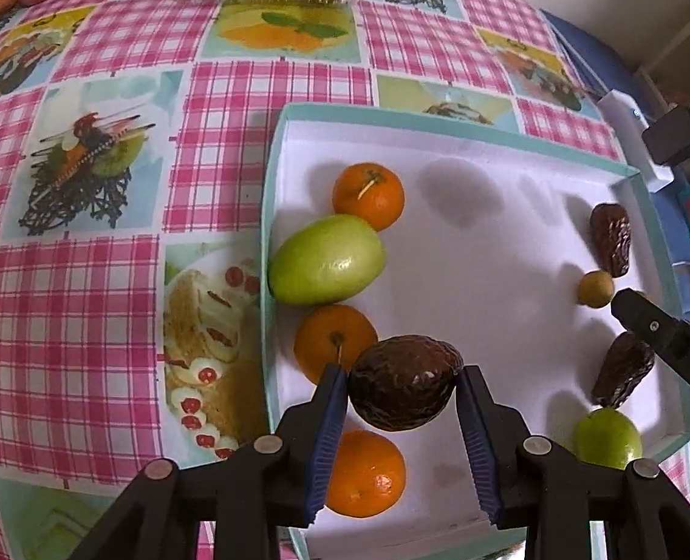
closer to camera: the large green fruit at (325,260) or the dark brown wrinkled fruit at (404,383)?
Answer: the dark brown wrinkled fruit
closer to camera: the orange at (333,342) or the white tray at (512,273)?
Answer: the orange
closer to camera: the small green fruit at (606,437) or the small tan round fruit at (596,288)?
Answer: the small green fruit
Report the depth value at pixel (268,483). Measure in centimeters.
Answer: 6.7 centimeters
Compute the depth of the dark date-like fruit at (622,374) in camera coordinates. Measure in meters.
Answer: 0.179 meters
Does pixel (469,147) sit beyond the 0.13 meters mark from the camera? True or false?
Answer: true
